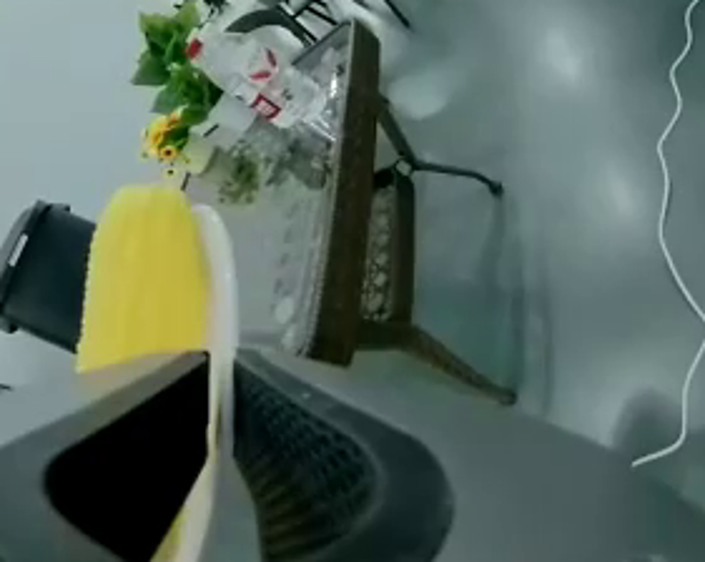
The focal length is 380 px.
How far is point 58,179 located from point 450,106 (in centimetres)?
195.0

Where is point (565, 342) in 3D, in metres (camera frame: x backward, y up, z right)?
(-0.851, -0.146, 0.461)

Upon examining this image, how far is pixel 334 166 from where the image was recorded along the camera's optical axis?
1.598 feet

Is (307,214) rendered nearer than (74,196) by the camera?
Yes

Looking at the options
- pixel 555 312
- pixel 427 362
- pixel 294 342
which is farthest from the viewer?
pixel 555 312

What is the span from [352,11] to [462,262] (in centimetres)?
170.8

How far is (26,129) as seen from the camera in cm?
144.7

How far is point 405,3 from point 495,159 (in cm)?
109.3

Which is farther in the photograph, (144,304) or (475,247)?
(475,247)

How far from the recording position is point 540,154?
995 mm

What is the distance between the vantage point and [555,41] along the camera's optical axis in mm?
1013

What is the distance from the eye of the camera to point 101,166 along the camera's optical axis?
177.0 centimetres

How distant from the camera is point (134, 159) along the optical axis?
6.349ft

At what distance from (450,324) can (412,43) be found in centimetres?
118.8

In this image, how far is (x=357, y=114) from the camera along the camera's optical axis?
1.733 ft

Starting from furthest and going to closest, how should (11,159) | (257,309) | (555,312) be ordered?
(11,159) > (555,312) > (257,309)

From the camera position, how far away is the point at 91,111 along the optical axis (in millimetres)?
1744

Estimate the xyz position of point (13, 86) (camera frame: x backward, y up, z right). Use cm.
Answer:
(-138.9, 103.7, -190.5)

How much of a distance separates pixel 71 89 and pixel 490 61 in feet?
7.431

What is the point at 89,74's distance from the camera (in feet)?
5.739

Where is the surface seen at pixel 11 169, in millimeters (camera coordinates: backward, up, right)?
(-1391, 494, -1754)

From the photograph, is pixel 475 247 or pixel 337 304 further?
pixel 475 247

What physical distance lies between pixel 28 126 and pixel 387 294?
211.8cm
